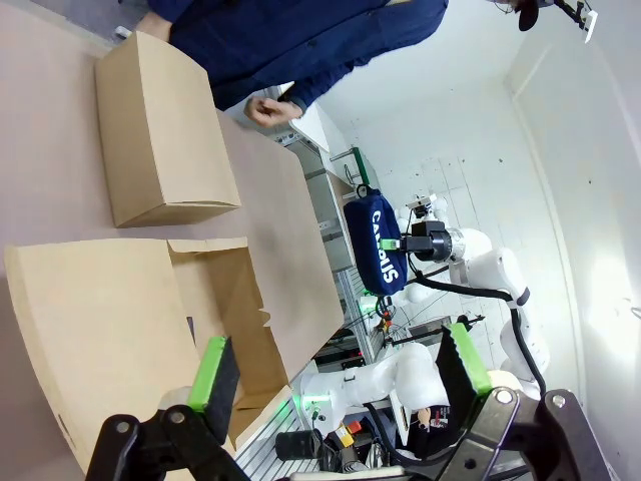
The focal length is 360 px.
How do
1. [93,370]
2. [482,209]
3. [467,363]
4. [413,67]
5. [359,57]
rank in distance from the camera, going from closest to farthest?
1. [467,363]
2. [93,370]
3. [359,57]
4. [413,67]
5. [482,209]

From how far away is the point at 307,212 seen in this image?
1.14m

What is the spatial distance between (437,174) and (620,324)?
2349 millimetres

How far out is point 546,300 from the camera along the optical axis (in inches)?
128.21

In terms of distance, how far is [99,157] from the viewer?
384mm

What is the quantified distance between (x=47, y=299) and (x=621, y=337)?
372.3cm

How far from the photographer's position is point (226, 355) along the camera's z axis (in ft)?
0.41

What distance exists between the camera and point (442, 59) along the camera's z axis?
111.09 inches

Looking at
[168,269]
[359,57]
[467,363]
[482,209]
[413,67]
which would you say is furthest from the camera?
[482,209]

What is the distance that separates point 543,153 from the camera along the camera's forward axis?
3.13 m

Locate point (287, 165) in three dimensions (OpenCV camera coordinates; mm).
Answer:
(-99, -243, 1083)

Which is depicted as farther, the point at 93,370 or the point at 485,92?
the point at 485,92

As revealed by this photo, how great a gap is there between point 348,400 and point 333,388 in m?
0.06

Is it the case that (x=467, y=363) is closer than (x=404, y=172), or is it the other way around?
(x=467, y=363)

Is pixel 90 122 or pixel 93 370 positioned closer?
pixel 93 370

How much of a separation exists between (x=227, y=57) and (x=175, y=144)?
1.411 feet

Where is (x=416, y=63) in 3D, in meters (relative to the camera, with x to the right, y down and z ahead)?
(0.832, -1.585, 2.819)

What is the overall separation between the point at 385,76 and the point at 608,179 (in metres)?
2.12

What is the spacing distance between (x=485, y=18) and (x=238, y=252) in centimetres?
292.4

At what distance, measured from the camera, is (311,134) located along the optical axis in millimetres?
1577

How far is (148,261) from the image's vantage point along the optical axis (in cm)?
31.3

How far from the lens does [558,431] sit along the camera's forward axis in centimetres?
7.3

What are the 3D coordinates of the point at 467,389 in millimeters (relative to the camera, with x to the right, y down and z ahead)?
(46, 45, 101)
